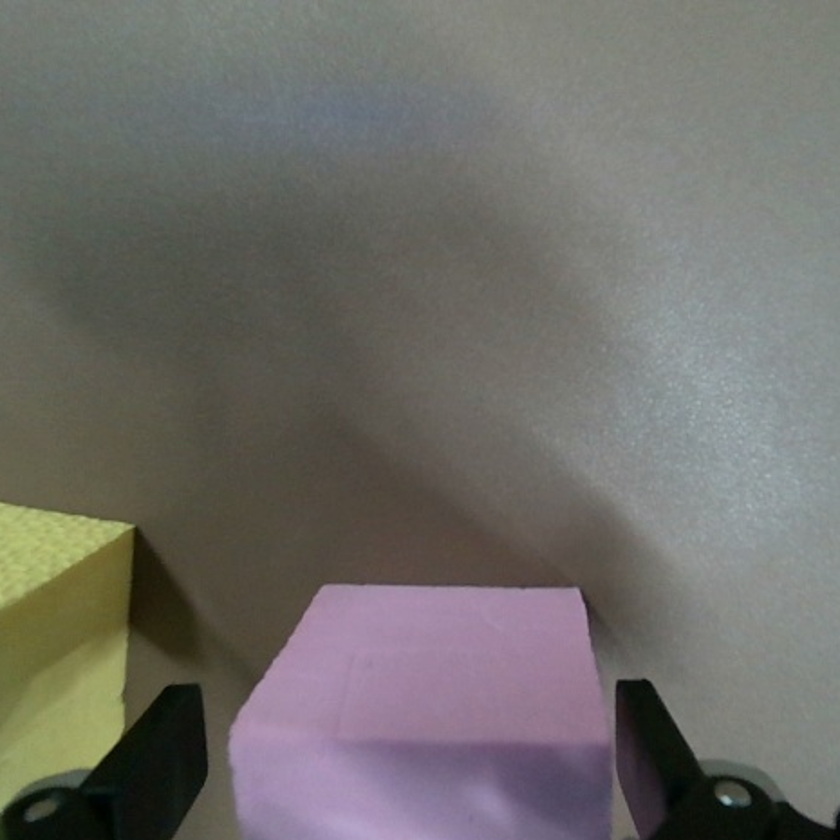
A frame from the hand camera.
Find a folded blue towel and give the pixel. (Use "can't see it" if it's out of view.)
can't see it
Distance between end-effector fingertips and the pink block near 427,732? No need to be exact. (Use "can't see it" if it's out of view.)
About 0.06 m
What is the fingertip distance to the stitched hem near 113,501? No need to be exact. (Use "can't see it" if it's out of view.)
can't see it
